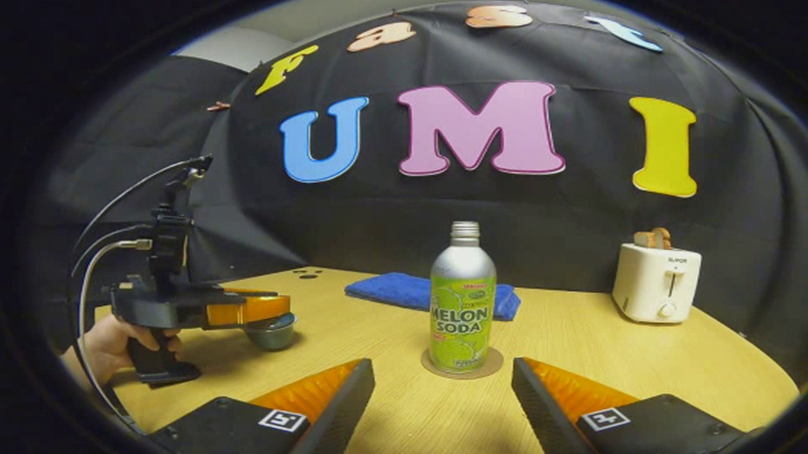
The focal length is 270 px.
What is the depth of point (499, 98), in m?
0.516
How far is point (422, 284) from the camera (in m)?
0.655
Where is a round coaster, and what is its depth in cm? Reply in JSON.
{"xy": [493, 363], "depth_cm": 32.4}
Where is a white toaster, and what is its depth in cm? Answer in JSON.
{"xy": [658, 271], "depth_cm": 35.7}
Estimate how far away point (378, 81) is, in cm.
57.2
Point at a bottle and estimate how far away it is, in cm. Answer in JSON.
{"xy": [462, 275], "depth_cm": 28.3}
